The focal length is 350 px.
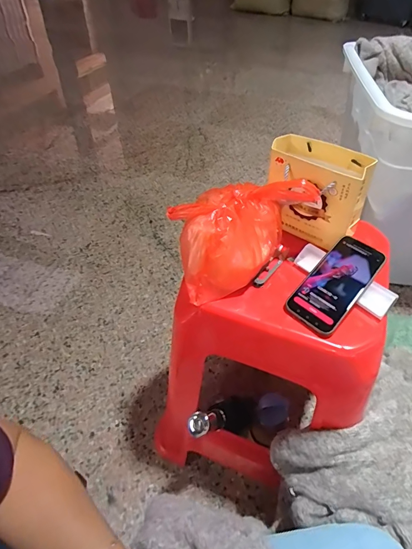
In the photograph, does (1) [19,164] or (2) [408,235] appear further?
(1) [19,164]

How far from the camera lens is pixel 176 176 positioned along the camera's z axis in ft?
5.226

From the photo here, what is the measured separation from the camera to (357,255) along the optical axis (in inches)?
20.00

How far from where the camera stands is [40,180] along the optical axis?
1496mm

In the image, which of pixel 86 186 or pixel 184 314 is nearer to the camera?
pixel 184 314

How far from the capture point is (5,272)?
1.181 metres

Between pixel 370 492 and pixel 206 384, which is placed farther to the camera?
pixel 206 384

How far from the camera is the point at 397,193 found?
85.3 cm

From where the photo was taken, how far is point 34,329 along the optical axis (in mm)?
1048

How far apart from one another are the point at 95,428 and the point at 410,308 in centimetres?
94.4

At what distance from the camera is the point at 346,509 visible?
523 millimetres

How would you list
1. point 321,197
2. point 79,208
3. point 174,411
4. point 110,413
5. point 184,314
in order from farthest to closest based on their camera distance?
point 79,208, point 110,413, point 174,411, point 184,314, point 321,197

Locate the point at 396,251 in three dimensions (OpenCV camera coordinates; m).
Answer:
(0.571, -0.072, 0.991)

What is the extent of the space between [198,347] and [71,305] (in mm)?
558

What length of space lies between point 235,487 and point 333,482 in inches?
12.39

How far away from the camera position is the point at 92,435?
86.7 cm

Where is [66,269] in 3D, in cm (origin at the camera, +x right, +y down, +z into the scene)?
(-45.0, -2.8, 119.6)

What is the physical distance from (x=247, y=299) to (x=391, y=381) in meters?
0.370

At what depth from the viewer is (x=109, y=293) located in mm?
1132

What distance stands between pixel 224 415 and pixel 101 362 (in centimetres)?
42.4

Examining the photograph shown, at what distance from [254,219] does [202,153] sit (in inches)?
50.29

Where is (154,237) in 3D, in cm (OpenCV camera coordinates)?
(-18.3, -14.7, 129.8)

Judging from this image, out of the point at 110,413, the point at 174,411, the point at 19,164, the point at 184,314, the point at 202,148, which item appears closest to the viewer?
the point at 184,314
